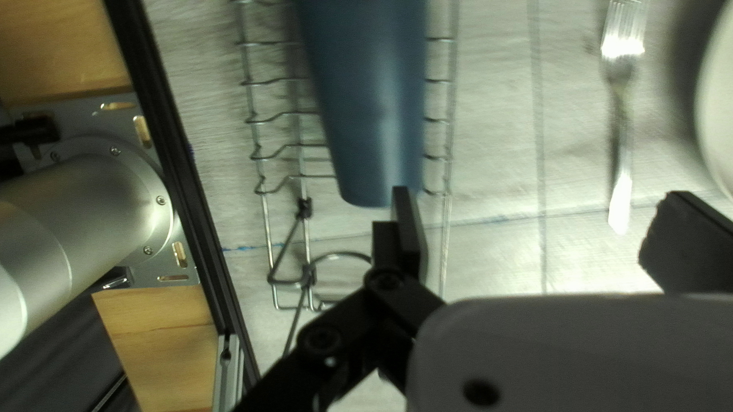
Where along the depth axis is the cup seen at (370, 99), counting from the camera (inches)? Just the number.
9.8

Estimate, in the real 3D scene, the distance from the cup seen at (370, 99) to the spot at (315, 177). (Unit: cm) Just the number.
11.8

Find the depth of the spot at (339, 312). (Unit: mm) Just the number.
103

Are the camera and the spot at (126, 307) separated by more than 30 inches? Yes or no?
No

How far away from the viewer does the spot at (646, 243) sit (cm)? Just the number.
15.0

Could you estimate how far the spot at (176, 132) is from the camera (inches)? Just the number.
13.6

